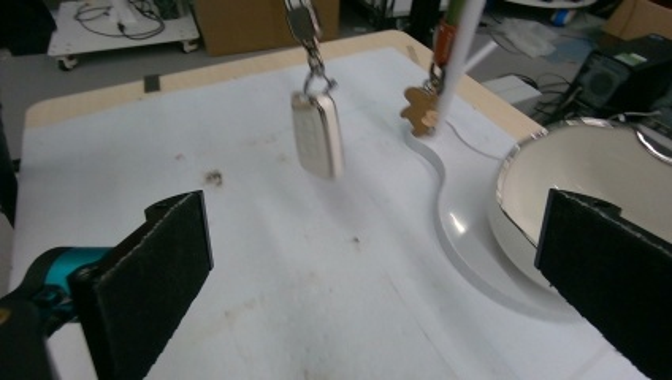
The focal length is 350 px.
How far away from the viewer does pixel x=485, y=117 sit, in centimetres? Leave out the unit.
43.7
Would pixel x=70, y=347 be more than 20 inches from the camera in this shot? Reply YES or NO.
NO
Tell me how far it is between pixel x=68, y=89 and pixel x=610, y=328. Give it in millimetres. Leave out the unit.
1959
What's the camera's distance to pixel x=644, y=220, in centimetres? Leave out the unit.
25.4
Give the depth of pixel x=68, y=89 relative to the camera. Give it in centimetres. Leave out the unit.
151.3
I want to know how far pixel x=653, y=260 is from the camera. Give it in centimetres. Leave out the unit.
6.2
